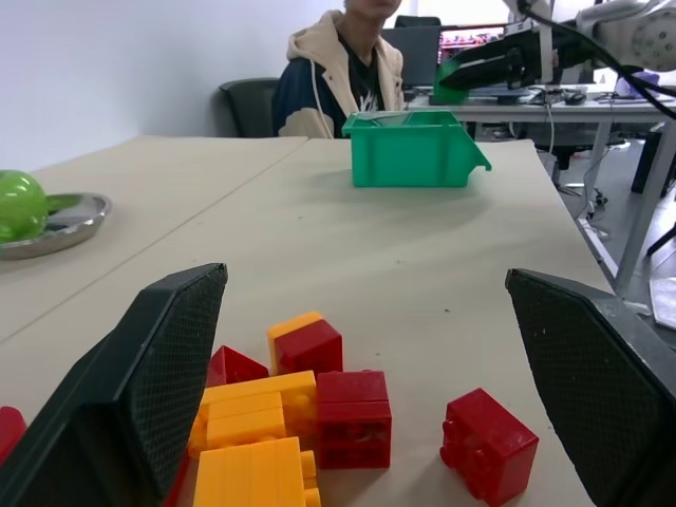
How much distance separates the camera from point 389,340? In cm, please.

It's roughly 26.4 cm from the lens.

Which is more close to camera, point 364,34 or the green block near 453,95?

The green block near 453,95 is nearer.

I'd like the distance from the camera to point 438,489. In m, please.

Somewhere near 0.174 m.

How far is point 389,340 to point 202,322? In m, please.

It comes to 0.192 m.

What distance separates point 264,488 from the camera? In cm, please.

14.3 cm or so.

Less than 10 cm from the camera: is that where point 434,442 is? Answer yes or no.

no

